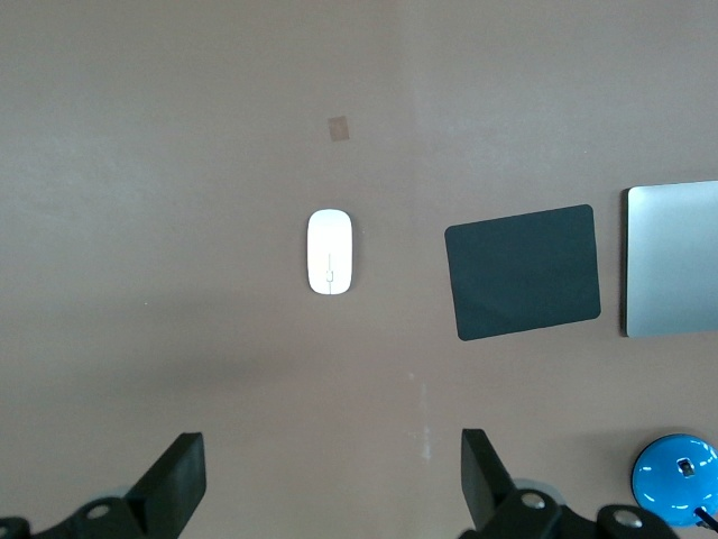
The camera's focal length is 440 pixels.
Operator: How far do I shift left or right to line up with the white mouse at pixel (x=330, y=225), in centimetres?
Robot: Left 3.2 cm
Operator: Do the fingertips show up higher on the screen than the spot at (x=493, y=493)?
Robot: Yes
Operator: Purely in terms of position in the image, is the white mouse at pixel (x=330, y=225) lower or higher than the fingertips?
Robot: Higher
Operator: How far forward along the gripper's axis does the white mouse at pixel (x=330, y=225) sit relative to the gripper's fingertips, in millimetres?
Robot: Around 408 mm
